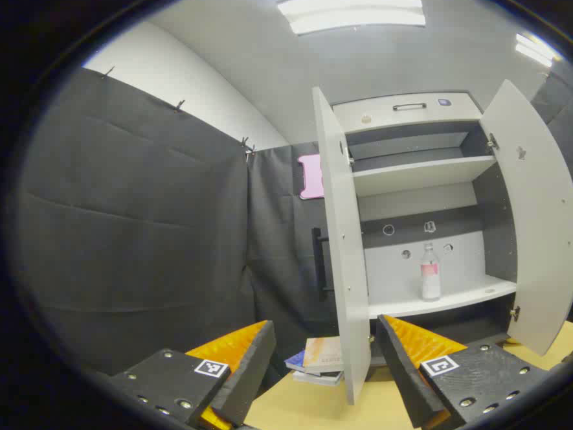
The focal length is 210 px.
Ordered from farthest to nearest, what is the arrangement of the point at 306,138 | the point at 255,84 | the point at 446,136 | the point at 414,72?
the point at 306,138, the point at 255,84, the point at 414,72, the point at 446,136

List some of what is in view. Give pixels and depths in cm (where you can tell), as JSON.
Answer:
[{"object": "grey cabinet", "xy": [416, 193], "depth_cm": 71.5}, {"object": "bottle", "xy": [430, 272], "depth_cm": 47.9}, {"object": "tan worktop", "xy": [319, 414]}]

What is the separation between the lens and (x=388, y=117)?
0.534 m

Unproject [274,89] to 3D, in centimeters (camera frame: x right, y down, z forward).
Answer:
(-22.3, -176.4, 214.8)

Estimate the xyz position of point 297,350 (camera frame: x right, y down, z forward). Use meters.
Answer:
(0.026, 0.875, 0.945)

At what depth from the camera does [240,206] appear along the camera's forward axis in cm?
122.9

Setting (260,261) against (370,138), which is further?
(260,261)

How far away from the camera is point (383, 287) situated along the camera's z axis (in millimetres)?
721

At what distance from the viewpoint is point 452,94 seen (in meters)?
0.428

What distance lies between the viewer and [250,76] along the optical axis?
188.4cm

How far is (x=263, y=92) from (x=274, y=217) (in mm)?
2047

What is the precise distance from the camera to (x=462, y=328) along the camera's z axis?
43.0cm

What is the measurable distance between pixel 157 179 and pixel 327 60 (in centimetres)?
207.3

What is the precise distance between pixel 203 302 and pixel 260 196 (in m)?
0.767

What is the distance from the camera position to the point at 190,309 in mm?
749

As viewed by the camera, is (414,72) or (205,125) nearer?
(205,125)

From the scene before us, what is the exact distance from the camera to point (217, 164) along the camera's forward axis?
45.73 inches

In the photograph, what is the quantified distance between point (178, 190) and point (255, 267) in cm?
62.8
